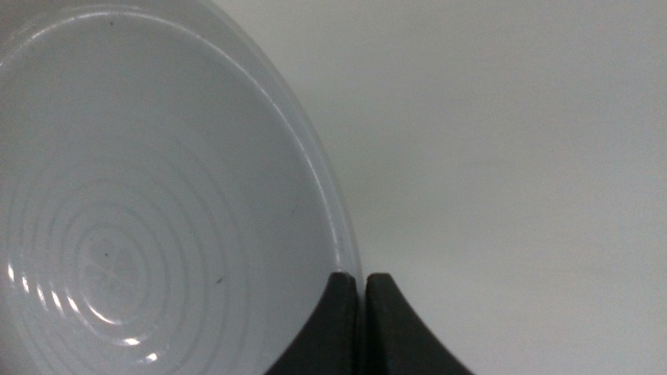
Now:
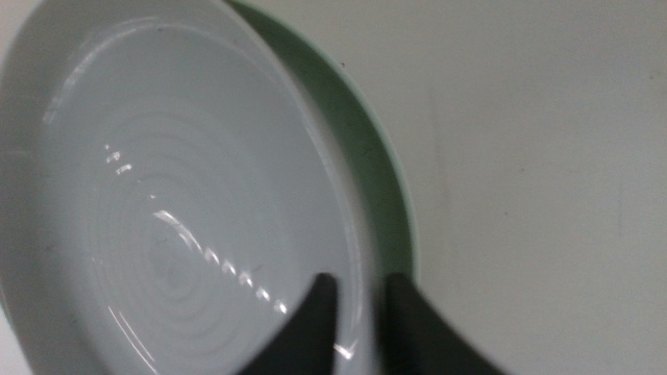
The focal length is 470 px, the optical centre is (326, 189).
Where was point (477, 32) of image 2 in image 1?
[332, 136]
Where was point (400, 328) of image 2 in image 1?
on the gripper
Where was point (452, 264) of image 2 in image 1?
hidden
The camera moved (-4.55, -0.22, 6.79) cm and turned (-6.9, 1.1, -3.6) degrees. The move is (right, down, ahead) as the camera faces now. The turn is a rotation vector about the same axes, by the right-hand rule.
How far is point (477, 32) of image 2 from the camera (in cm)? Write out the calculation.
In image 1: (332, 136)
Lens distortion: small
Corrected for the turn = (332, 136) rotated by (6.9, -1.1, 3.6) degrees = (328, 78)
Parallax in x = 328 - 477 = -149 px
Pixels from centre = 328 - 326 = 2 px
Depth = (focal length × move right - pixels from centre × move ahead) / parallax = (470 × (-4.55) - 2 × 6.79) / (-149) = (-2138.5 - 13.58) / (-149) = -2152.08 / (-149) = 14.4 cm
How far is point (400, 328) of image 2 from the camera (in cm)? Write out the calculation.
In image 1: it moves with the camera, so can't triangulate
Estimated depth ≈ 9.1 cm
